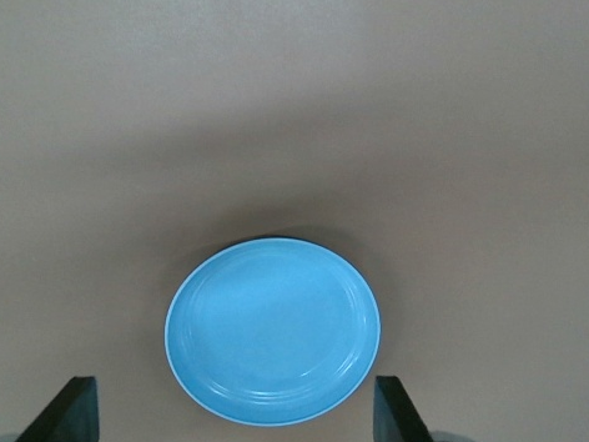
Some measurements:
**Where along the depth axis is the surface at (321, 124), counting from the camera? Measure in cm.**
41.1

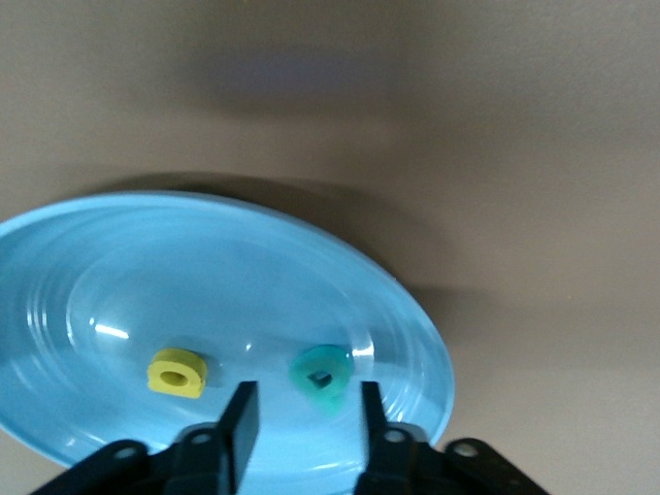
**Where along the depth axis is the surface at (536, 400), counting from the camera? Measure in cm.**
20.2

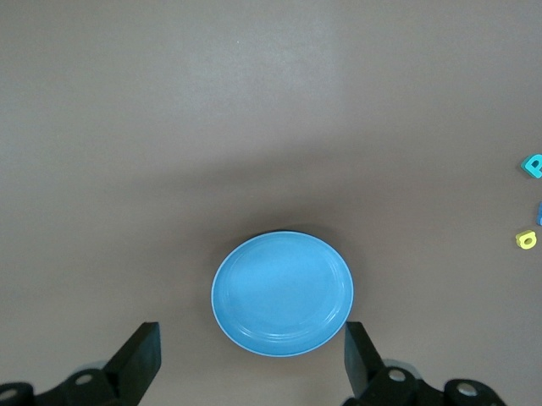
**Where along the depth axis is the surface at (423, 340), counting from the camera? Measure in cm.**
51.9

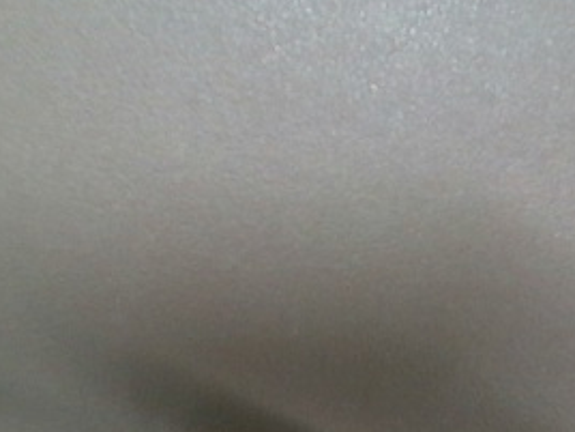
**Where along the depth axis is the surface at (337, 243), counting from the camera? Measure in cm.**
14.1

